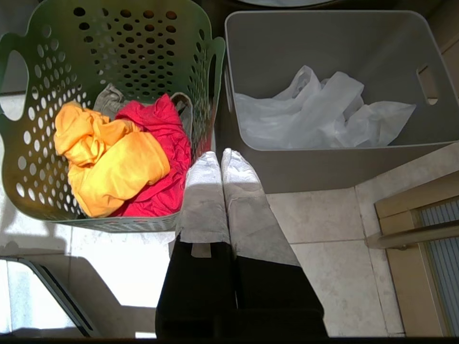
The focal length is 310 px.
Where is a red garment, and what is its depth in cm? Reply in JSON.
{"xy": [158, 201], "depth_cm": 56.9}
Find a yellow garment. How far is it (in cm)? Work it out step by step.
Position in the image: (115, 154)
Endpoints: (69, 103), (134, 196)
Apparent size = sqrt((134 - 69)^2 + (196 - 103)^2) = 113 px
Real size ≈ 20.5 cm
Distance = focal length * real size / apparent size = 310 * 20.5 / 113 = 56.2 cm
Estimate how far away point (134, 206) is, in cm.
58.9
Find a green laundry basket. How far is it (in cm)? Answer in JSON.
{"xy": [136, 44], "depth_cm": 59.2}
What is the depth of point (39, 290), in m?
0.405
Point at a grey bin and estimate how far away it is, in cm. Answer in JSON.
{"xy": [375, 44], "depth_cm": 60.4}
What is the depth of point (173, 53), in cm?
61.7
